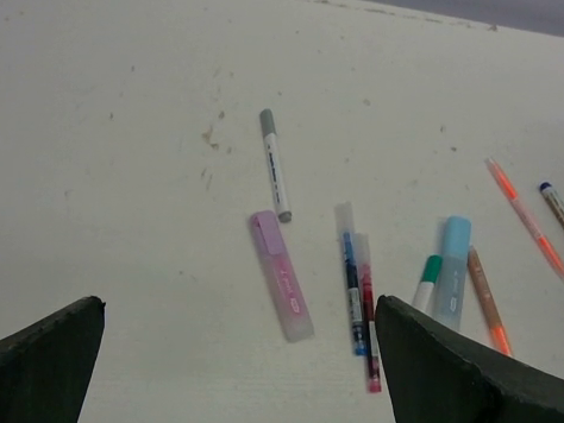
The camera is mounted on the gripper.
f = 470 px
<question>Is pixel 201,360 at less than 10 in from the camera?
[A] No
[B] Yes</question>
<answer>A</answer>
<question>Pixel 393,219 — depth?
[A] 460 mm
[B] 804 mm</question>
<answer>A</answer>
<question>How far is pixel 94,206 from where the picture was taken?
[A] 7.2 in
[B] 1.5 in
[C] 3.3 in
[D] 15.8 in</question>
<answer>D</answer>
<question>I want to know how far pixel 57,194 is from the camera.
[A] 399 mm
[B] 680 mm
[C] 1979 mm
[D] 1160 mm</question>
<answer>A</answer>
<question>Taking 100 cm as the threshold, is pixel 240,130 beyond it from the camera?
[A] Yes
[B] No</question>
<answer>B</answer>
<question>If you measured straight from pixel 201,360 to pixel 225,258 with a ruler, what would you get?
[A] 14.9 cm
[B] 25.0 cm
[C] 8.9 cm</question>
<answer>C</answer>
